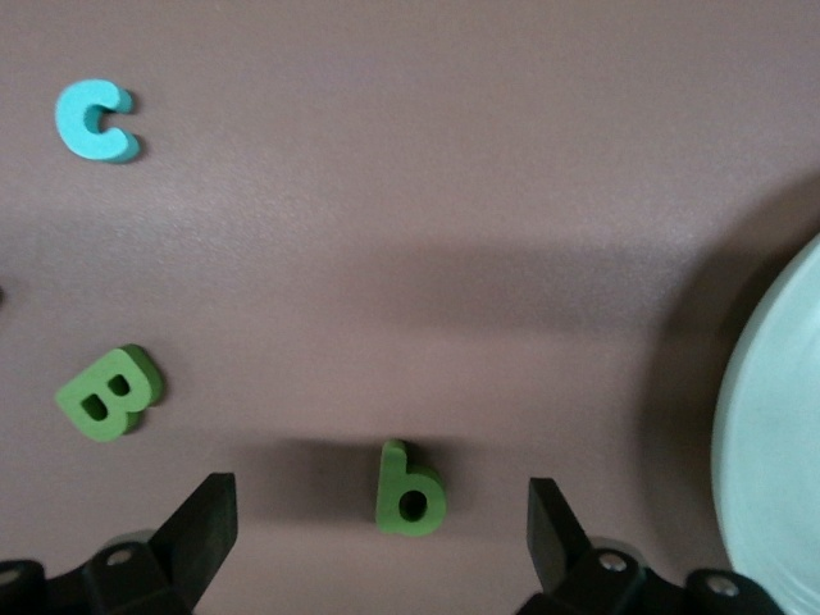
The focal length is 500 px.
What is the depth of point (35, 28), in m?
0.160
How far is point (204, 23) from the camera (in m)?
0.161
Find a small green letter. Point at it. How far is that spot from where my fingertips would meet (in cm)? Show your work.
Where the fingertips would meet: at (382, 500), depth ≈ 16.4 cm
Small green letter: at (411, 500), depth ≈ 18.1 cm
Ahead = object depth − fingertip depth = 18.1 − 16.4 = 1.7 cm
Right of the fingertips ≈ 1.0 cm
Down from the fingertips ≈ 0.6 cm
Total distance = √(ahead² + right² + down²) = √(1.7² + 1.0² + 0.6²) = 2.1 cm
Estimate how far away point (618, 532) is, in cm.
18.7
